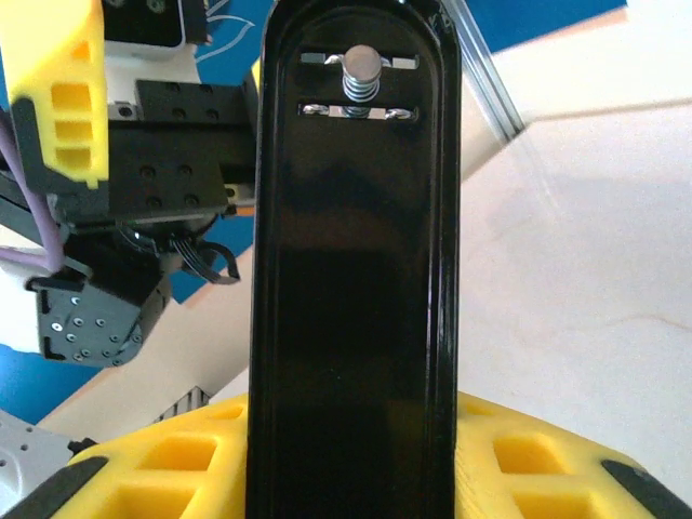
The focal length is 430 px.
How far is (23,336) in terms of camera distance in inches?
10.60

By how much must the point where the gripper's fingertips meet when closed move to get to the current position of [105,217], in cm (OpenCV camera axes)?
(-9.9, -5.1, 7.8)

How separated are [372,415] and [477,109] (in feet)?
2.616

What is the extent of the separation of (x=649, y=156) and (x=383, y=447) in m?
0.525

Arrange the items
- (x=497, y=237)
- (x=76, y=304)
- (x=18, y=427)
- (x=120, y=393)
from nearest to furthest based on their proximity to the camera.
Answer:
(x=76, y=304) → (x=18, y=427) → (x=497, y=237) → (x=120, y=393)

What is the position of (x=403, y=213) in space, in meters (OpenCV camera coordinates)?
(0.011, -0.008, 0.076)

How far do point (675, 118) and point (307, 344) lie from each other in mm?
590

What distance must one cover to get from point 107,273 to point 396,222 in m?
0.249

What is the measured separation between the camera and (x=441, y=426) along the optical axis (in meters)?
0.071

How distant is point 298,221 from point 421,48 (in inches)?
1.56

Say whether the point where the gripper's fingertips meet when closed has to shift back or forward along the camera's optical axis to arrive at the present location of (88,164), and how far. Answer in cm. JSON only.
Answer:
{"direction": "forward", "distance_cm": 5.5}

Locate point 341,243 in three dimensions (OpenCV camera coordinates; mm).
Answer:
(0, -3, 74)

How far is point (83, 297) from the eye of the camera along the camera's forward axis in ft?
0.850

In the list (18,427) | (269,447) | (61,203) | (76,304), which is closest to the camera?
(269,447)

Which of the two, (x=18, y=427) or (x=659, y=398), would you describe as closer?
(x=659, y=398)

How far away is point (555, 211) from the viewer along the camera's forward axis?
0.486m

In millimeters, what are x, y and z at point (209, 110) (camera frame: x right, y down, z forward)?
(-67, -74, 210)

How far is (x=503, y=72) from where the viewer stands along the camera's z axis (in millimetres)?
726

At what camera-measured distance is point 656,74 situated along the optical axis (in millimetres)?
507

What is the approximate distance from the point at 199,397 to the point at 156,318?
1.463ft

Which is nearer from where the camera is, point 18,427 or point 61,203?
point 61,203

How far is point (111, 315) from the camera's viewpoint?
265mm

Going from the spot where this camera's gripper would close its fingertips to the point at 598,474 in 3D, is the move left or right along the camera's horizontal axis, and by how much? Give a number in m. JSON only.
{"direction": "right", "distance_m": 0.035}

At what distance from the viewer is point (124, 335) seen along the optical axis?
0.271m

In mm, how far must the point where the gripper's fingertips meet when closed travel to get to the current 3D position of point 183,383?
697

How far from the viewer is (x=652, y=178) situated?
426 millimetres

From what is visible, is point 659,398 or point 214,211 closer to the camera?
point 214,211
